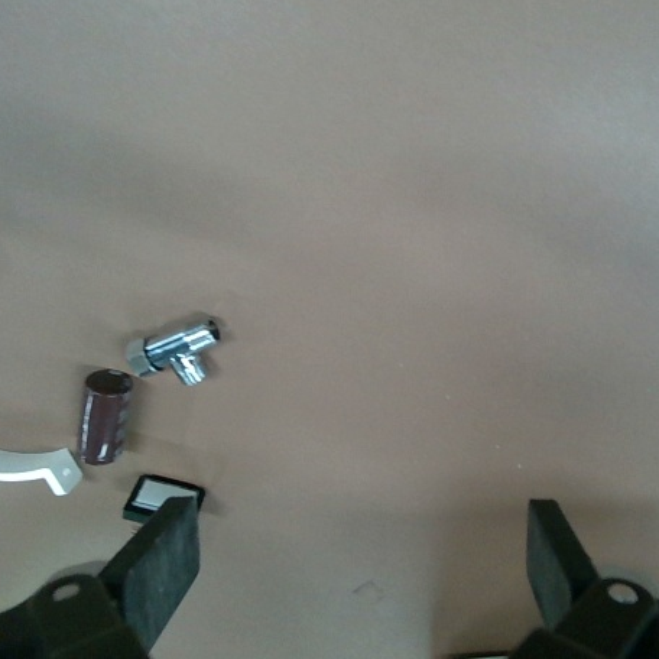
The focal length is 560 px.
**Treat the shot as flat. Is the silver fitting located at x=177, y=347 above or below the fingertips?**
above

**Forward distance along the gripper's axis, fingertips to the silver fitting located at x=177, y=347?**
19.8 cm

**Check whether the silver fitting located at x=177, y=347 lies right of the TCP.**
no

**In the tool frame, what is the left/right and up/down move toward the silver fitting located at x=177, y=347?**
left: 13.2 cm, up: 2.6 cm

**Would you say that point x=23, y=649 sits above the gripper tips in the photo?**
no

